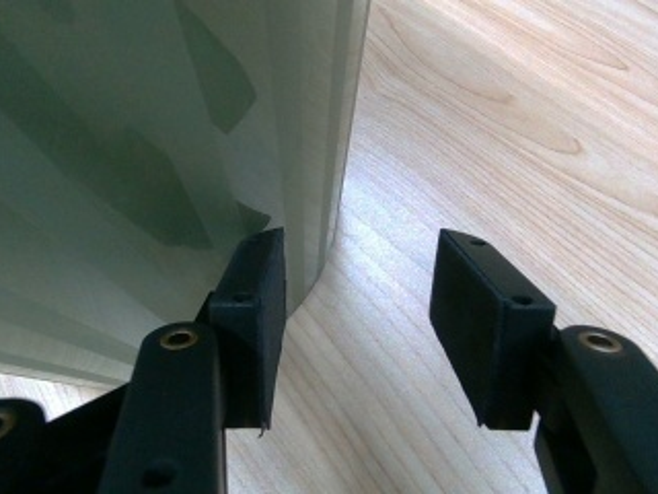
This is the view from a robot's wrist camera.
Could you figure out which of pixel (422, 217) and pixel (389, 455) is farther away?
Pixel (422, 217), by depth.

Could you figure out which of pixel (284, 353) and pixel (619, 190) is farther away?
Pixel (619, 190), by depth.

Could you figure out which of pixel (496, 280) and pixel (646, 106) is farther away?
Pixel (646, 106), by depth.

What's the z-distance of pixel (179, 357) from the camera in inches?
Its depth is about 2.5 in.

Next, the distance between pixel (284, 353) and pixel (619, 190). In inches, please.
About 6.4 in, straight-line.

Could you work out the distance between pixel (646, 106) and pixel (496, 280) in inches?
Straight line: 8.1 in.

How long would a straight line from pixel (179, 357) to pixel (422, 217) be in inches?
Looks like 5.9 in.

